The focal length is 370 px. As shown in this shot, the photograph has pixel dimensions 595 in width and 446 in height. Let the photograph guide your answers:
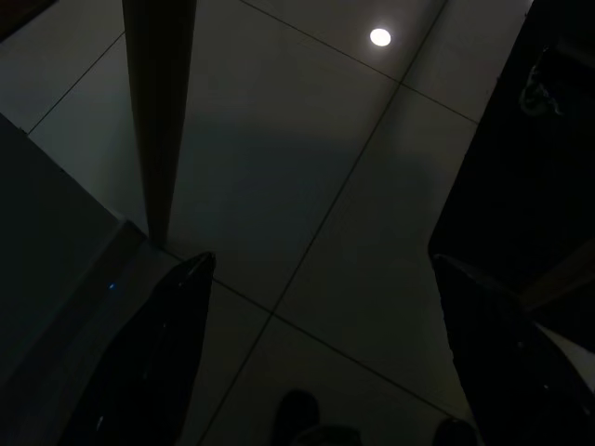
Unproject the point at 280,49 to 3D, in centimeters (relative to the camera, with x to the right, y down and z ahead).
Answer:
(-3.7, -40.0, 85.3)

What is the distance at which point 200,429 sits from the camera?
1.920 feet

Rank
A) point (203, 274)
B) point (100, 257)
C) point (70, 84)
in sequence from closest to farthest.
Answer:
point (203, 274) < point (100, 257) < point (70, 84)

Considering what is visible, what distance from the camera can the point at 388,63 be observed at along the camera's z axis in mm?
865

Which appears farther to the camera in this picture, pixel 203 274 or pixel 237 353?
pixel 237 353

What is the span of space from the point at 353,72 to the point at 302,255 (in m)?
0.451

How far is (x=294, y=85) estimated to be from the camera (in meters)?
0.835

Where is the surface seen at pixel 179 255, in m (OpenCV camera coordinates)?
(-0.210, 0.059, 0.669)

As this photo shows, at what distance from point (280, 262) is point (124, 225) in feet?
0.909

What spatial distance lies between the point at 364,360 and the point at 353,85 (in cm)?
59.0

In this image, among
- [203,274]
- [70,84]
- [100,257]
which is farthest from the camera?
[70,84]

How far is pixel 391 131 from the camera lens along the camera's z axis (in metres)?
0.825

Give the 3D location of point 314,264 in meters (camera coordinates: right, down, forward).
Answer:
(0.035, 0.079, 0.703)

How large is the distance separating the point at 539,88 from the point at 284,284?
28.00 inches

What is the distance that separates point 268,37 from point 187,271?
0.885m

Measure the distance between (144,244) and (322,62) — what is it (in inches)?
22.12

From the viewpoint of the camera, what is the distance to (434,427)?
62.2cm

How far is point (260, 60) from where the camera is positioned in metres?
0.841

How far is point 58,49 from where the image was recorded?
82.6 cm

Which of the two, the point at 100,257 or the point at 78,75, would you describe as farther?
the point at 78,75

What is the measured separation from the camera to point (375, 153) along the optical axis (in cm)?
80.7

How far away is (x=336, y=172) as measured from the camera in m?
0.784

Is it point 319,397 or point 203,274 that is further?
point 319,397
